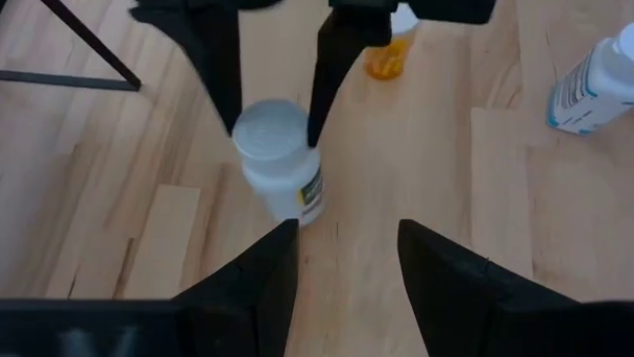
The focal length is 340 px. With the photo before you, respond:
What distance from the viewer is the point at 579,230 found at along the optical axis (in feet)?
0.88

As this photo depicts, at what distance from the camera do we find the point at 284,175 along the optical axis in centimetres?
19.8

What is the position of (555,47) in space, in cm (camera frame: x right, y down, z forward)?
(23.1, -12.7, 32.0)

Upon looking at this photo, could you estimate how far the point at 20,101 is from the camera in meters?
0.35

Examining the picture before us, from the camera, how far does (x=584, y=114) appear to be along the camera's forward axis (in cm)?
26.2

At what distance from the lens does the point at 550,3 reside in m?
0.34

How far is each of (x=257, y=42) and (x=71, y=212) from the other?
0.24 m

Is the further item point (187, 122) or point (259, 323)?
point (187, 122)

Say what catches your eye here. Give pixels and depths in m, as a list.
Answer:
- small white bottle (278,161): 0.183 m

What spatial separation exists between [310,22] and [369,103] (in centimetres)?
11.5

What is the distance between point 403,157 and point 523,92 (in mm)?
132

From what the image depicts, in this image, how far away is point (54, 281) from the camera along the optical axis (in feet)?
0.95

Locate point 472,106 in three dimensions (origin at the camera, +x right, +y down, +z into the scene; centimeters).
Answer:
(14.4, -6.6, 30.8)

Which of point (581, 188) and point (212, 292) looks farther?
point (581, 188)

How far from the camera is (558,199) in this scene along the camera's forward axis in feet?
0.91

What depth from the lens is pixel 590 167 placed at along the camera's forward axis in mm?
282

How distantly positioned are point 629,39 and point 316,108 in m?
0.22

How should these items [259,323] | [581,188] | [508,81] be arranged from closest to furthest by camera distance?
[259,323] < [581,188] < [508,81]
